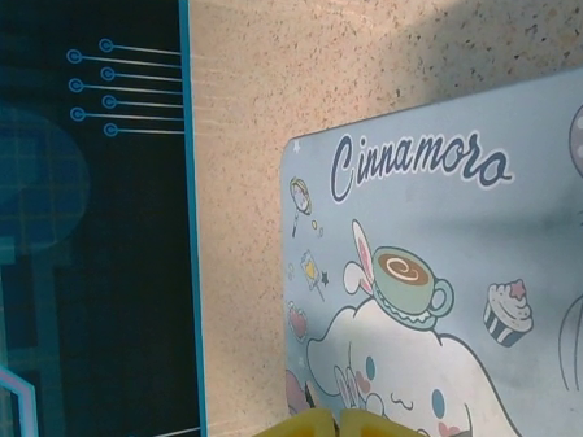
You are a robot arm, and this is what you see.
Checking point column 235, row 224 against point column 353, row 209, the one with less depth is point column 353, row 209.
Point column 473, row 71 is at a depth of 22.2 centimetres.
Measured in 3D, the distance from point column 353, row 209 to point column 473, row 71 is 9.7 centimetres.
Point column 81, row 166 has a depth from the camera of 68.6 centimetres.
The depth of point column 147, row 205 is 72.1 centimetres.
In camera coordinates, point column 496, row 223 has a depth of 12.1 centimetres.
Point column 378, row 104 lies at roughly 28.8 centimetres from the camera.
